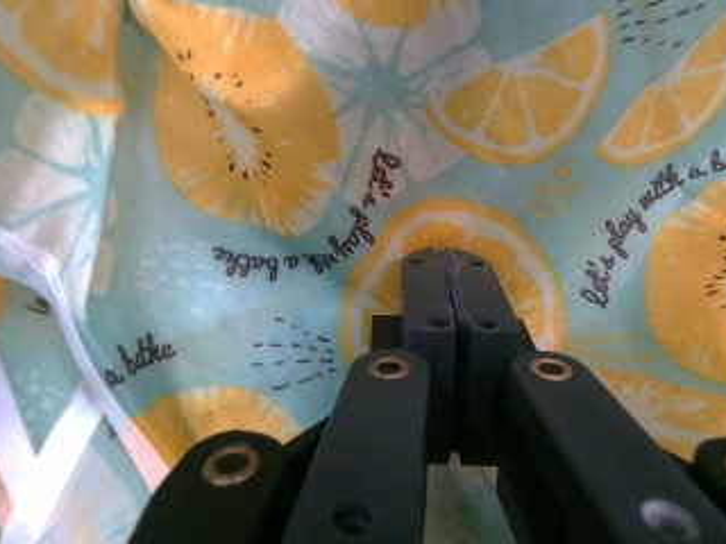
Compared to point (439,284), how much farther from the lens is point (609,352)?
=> 2.4 centimeters
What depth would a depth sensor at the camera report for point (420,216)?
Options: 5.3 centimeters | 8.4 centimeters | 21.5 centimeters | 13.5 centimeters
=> 13.5 centimeters
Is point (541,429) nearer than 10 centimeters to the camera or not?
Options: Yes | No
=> Yes
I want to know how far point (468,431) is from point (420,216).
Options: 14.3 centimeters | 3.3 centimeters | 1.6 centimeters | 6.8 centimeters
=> 6.8 centimeters
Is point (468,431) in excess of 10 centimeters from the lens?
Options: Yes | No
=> No
